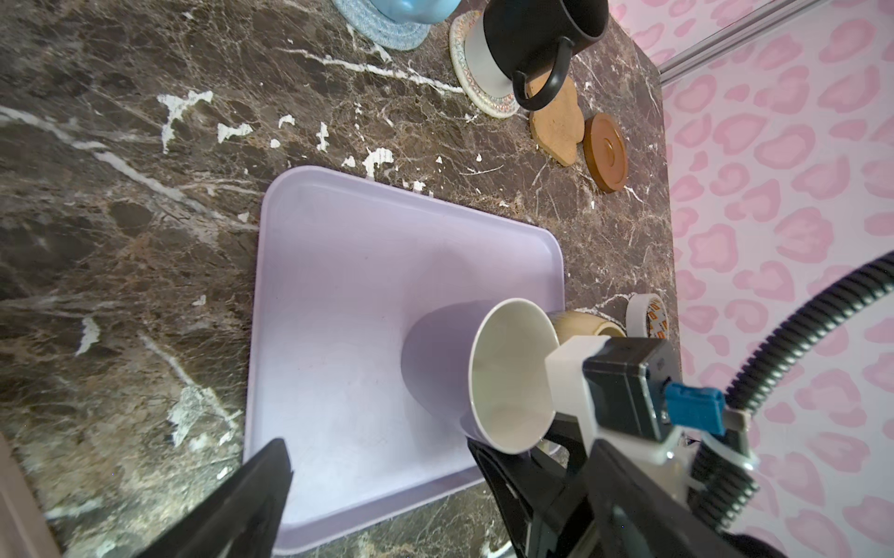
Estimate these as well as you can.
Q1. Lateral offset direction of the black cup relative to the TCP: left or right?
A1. Right.

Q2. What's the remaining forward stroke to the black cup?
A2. 24.5cm.

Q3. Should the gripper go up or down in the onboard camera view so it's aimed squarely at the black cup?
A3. Up.

